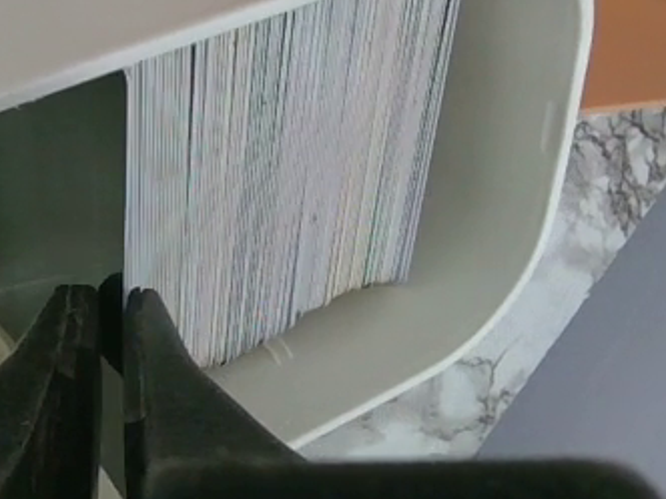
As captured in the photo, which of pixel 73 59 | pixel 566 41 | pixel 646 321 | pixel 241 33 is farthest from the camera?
pixel 646 321

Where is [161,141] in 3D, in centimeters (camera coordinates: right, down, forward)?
(-3.0, -1.9, 14.9)

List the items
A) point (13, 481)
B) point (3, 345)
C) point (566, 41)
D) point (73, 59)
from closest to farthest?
point (13, 481)
point (73, 59)
point (566, 41)
point (3, 345)

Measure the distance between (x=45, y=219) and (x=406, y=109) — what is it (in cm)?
7.8

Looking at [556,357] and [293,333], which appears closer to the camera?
[293,333]

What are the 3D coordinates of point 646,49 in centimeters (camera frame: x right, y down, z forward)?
(7.9, -5.2, 24.2)

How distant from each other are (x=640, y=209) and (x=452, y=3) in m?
0.27

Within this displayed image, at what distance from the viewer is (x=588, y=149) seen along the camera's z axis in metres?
0.36

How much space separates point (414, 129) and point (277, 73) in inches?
1.68

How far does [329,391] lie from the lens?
198 millimetres

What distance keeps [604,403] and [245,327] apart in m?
0.31

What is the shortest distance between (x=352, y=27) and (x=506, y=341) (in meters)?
0.27

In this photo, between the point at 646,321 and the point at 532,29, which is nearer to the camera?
the point at 532,29

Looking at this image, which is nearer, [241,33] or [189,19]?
[189,19]

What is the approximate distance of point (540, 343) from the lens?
16.84 inches

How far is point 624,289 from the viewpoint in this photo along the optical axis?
0.46 meters

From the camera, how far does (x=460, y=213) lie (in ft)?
0.69

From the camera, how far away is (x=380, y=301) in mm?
217

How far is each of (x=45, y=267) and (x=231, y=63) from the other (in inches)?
2.33

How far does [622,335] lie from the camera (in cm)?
45.8

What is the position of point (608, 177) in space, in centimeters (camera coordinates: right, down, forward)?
(11.0, -3.0, 38.6)

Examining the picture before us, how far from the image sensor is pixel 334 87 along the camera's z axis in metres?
0.17

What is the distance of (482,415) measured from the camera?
43.1 centimetres
